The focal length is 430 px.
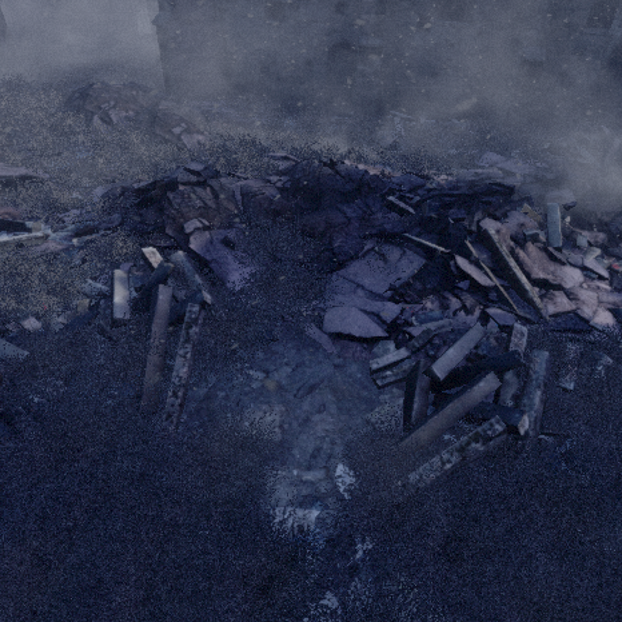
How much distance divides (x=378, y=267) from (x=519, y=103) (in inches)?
325

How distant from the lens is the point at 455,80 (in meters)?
11.9

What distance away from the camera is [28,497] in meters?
4.06

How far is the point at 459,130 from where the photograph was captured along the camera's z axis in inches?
443

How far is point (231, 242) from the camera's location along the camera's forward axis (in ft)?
21.4

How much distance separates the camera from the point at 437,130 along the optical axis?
11381 mm

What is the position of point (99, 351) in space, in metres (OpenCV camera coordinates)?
(-2.26, 0.42, 4.97)

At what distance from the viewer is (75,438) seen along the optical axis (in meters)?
4.44

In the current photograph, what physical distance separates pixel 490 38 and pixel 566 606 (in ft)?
42.9

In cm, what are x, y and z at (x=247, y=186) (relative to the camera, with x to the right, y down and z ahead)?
(-112, -230, 782)

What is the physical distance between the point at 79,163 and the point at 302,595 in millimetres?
8391

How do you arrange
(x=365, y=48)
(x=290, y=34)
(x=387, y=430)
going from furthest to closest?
(x=290, y=34), (x=365, y=48), (x=387, y=430)

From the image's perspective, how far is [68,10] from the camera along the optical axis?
18.5 meters

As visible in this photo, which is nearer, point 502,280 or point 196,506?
point 196,506

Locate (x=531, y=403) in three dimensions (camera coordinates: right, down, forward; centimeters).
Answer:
(241, 100, 449)

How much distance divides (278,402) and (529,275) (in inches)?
168

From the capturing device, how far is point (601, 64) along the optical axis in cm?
1119

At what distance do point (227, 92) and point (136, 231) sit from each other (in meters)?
7.92

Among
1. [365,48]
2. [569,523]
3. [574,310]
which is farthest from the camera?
[365,48]

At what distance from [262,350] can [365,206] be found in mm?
3454

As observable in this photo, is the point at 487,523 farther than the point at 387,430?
No

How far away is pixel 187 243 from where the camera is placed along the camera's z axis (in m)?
6.52

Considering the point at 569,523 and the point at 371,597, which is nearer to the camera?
the point at 371,597
